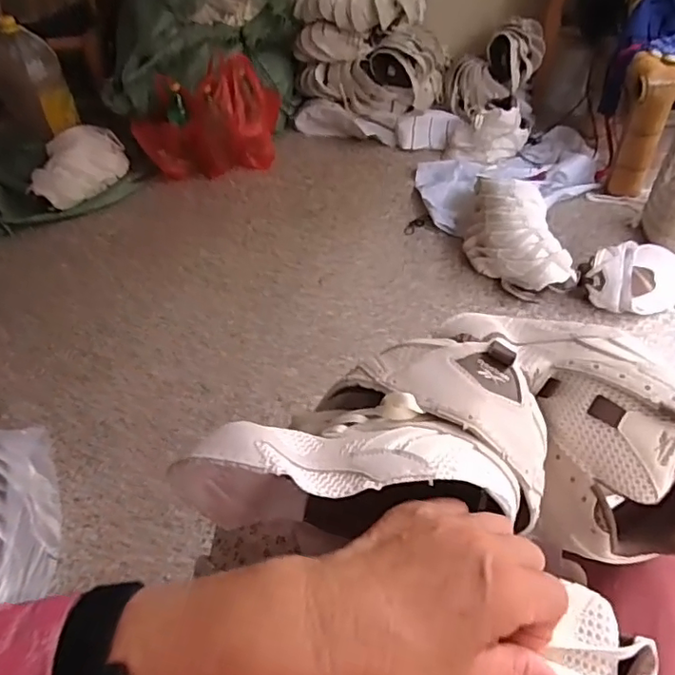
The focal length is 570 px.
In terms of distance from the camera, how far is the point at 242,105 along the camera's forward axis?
5.303 ft

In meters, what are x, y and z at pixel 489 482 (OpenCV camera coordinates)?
(0.079, 0.075, 0.298)

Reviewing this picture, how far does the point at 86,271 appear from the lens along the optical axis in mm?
1433

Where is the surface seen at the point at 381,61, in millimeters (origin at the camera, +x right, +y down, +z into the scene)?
(140, -875, 1812)

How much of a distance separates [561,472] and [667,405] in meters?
0.077

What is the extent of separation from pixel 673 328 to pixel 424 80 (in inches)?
44.11

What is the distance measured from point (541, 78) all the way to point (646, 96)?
1.885 feet

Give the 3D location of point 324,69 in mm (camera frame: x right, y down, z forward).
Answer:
(-41, -859, 1836)

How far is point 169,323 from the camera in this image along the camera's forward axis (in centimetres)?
123.4

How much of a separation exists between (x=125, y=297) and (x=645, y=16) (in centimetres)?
144.0

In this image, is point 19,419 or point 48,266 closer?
point 19,419

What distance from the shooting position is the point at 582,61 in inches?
69.22

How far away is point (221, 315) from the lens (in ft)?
4.126

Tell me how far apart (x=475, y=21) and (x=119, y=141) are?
1.226 meters

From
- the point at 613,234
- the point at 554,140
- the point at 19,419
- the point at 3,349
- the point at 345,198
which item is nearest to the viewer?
the point at 19,419

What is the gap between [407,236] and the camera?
4.717 ft

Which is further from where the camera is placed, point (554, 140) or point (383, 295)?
point (554, 140)

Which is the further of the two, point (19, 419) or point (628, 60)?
point (628, 60)

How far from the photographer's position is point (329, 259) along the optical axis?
1.387 metres

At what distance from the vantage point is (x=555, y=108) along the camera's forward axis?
1890mm

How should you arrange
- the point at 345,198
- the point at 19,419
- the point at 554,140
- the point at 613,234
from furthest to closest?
the point at 554,140 → the point at 345,198 → the point at 613,234 → the point at 19,419

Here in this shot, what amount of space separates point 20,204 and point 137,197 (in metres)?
0.298

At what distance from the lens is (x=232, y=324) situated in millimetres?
1238
